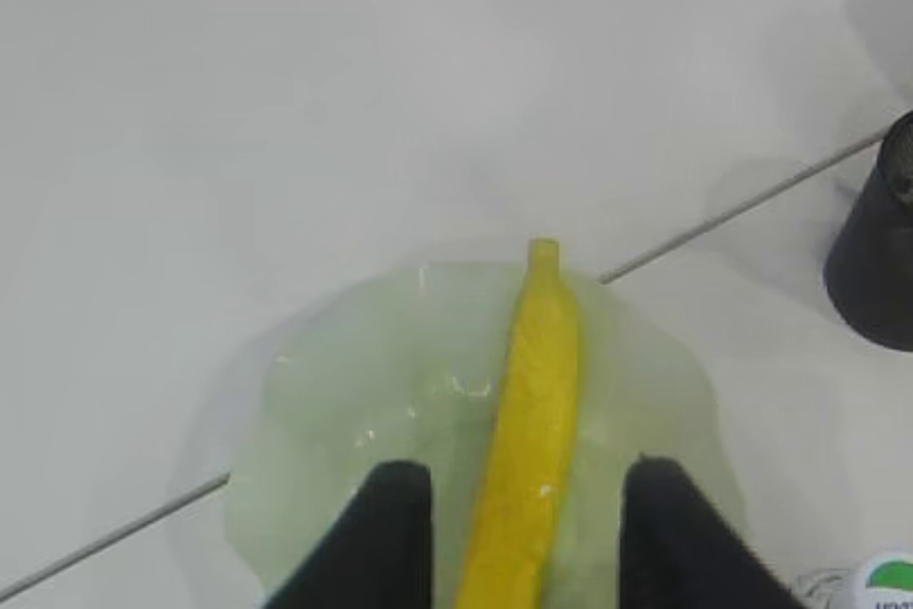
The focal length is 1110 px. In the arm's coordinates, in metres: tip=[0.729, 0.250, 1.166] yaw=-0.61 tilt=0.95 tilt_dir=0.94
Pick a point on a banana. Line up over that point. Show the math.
Banana: pixel (533, 420)
Going straight down, the gripper lands: below the image
Offset right in the image ≈ 0.016 m
Offset up in the image ≈ 0.172 m
Image right, in the arm's axes = (cos(yaw), sin(yaw)) = (cos(-0.61), sin(-0.61)) = (0.820, -0.573)
Image up, in the arm's axes = (-sin(yaw), cos(yaw)) = (0.573, 0.820)
Move = offset right × image right + offset up × image up = 0.016 × (0.820, -0.573) + 0.172 × (0.573, 0.820) = (0.112, 0.132) m
New position = tip + move = (0.729, 0.250) + (0.112, 0.132) = (0.841, 0.382) m
Distance to move = √(0.112² + 0.132²) = 0.173 m
Already lined up (within 0.02 m)? 0.173 ≥ 0.02, so no
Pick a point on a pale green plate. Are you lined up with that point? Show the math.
Pale green plate: pixel (325, 400)
Going straight down, the gripper lands: below the image
Offset right in the image ≈ -0.080 m
Offset up in the image ≈ 0.184 m
Image right, in the arm's axes = (cos(yaw), sin(yaw)) = (cos(-0.61), sin(-0.61)) = (0.820, -0.573)
Image up, in the arm's axes = (-sin(yaw), cos(yaw)) = (0.573, 0.820)
Move = offset right × image right + offset up × image up = -0.080 × (0.820, -0.573) + 0.184 × (0.573, 0.820) = (0.040, 0.197) m
New position = tip + move = (0.729, 0.250) + (0.040, 0.197) = (0.769, 0.447) m
Distance to move = √(0.040² + 0.197²) = 0.201 m
Lined up (within 0.02 m)? 0.201 ≥ 0.02, so no
